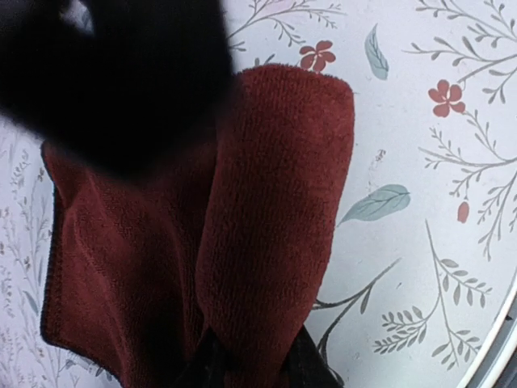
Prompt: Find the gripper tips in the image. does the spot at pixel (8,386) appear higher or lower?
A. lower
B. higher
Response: A.

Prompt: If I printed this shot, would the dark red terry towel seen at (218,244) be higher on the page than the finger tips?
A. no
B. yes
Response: B.

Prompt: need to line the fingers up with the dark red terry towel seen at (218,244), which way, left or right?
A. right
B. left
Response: B.

